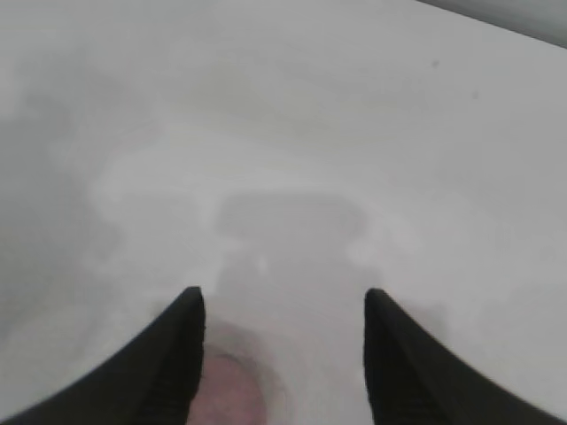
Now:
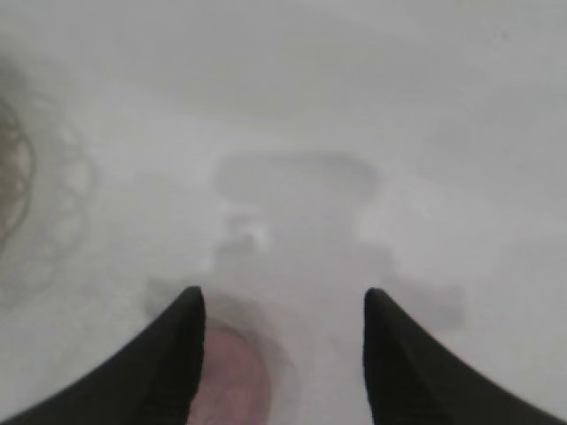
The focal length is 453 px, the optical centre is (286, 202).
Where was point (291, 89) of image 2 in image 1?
[288, 133]
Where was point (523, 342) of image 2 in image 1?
[501, 368]
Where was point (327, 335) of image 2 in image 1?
[320, 361]
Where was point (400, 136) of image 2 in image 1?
[387, 177]
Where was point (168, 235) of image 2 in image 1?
[172, 266]
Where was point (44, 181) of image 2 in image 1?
[58, 215]
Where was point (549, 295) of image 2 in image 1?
[525, 324]
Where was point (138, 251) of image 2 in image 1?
[144, 281]
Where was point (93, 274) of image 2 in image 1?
[100, 302]
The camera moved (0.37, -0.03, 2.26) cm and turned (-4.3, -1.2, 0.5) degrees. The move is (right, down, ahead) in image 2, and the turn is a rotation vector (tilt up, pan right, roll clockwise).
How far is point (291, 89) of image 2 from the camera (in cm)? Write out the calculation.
Same point in image 1: (288, 133)
Lens distortion: small
Without the rotation = (288, 133) rotated by (4.3, 1.2, -0.5) degrees = (297, 98)
Parallax in y = 98 − 89 = 9 px, too small to triangulate
Depth by eye ≈ 26.3 cm
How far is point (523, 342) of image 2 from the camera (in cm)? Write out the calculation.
Same point in image 1: (501, 368)
Lens distortion: small
Without the rotation = (501, 368) rotated by (4.3, 1.2, -0.5) degrees = (509, 330)
Parallax in x = 509 − 523 = -14 px
Pixels from centre = 509 − 286 = 223 px
Depth = (focal length × move right − pixels from centre × move ahead) / parallax = (453 × 0.37 − 223 × 2.26) / (-14) = (167.61 − 503.98) / (-14) = -336.37 / (-14) = 24.0 cm
